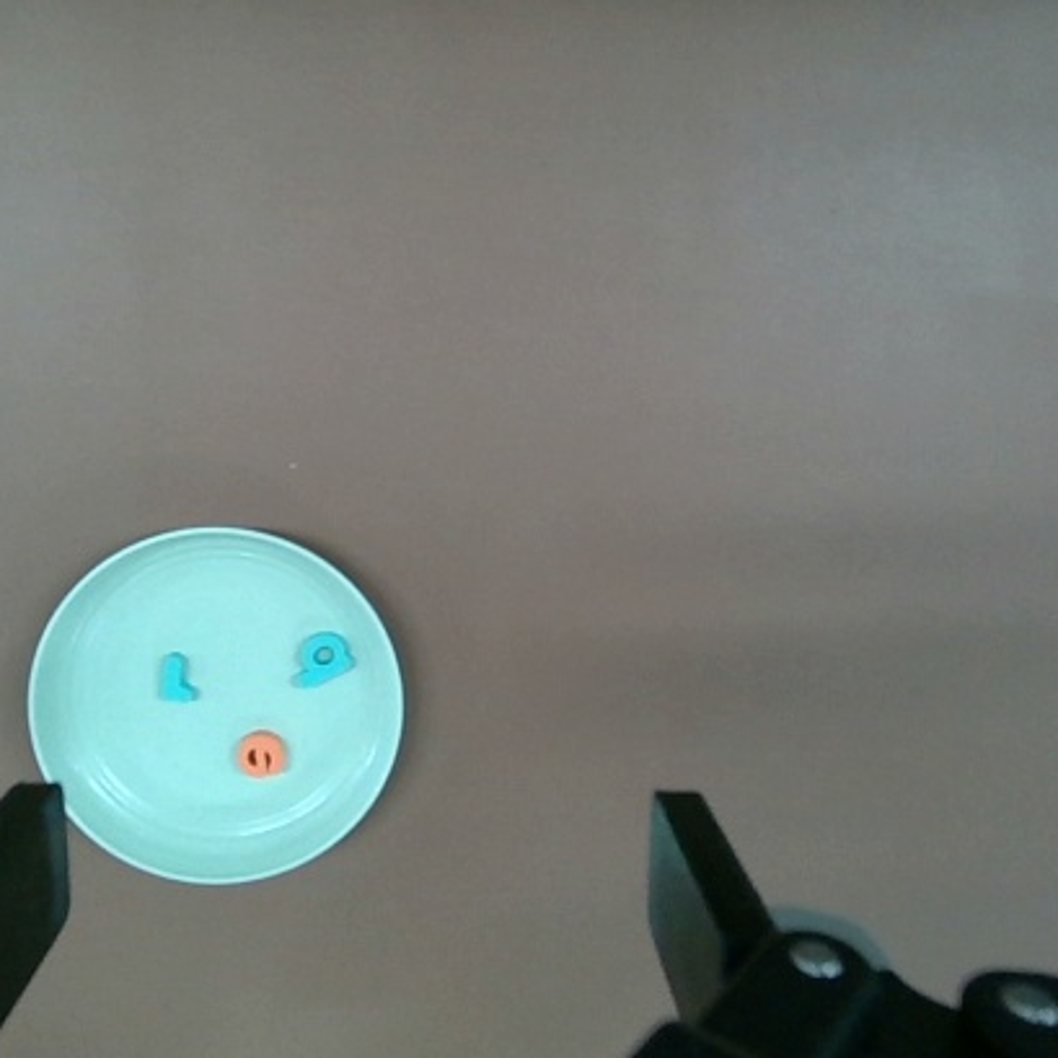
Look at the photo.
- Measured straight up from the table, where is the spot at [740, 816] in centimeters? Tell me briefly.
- It's 0.0 cm up.
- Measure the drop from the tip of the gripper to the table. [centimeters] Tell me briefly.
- The drop is 38.8 cm.
